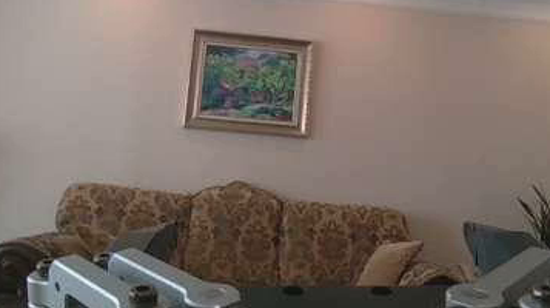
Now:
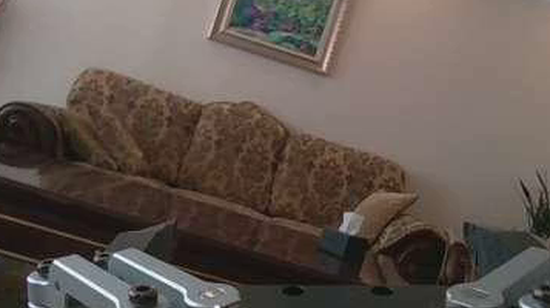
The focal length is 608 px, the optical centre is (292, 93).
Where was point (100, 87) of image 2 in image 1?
[86, 201]
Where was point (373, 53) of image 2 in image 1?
[347, 105]
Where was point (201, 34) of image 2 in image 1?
[175, 125]
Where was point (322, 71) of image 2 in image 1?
[302, 134]
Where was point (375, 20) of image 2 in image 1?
[341, 73]
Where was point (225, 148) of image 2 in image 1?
[224, 234]
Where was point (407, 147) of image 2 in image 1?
[401, 189]
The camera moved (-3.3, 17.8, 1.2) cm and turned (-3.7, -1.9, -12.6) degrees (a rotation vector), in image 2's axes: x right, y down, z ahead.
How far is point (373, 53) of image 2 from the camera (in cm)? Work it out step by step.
Same point in image 1: (347, 105)
Lens distortion: small
With the camera's turn undone = (347, 105) rotated by (3.7, 1.9, 12.6) degrees = (368, 80)
Disparity in y = 80 - 53 = 27 px
Pixels from centre = 80 - 93 = -13 px
Depth = (focal length · move down - pixels from centre · move ahead) / disparity = (608 · 17.8 - (-13) · 1.2) / 27 = (10822.4 - (-15.6)) / 27 = 10838 / 27 = 401.4 cm
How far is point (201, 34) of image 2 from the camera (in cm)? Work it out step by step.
Same point in image 1: (175, 125)
Lens distortion: small
With the camera's turn undone = (175, 125) rotated by (3.7, 1.9, 12.6) degrees = (196, 62)
Disparity in y = 62 - 34 = 28 px
Pixels from centre = 62 - 93 = -31 px
Depth = (focal length · move down - pixels from centre · move ahead) / disparity = (608 · 17.8 - (-31) · 1.2) / 28 = (10822.4 - (-37.2)) / 28 = 10859.6 / 28 = 387.8 cm
